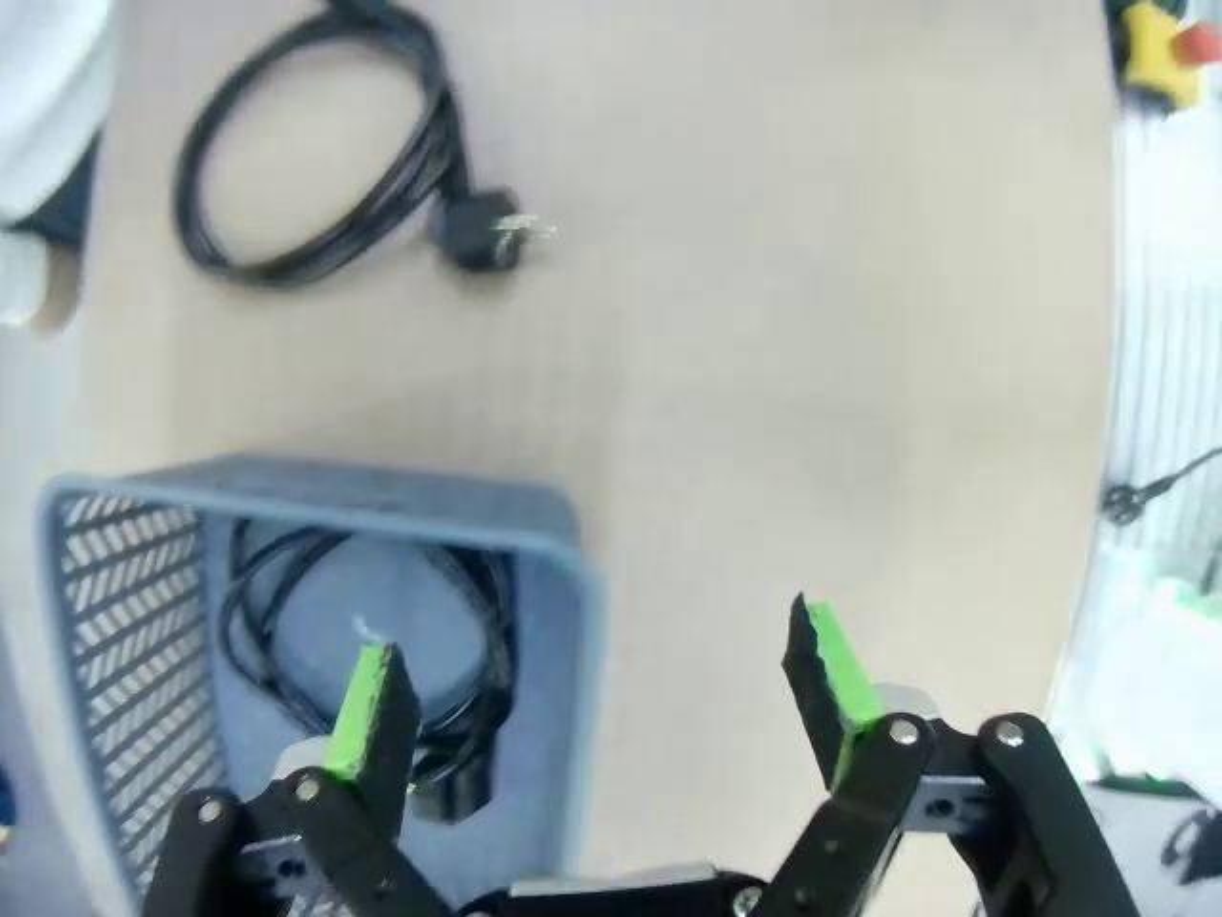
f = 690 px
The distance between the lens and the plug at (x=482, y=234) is 0.282 m.
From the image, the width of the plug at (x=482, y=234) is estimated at 0.039 m.
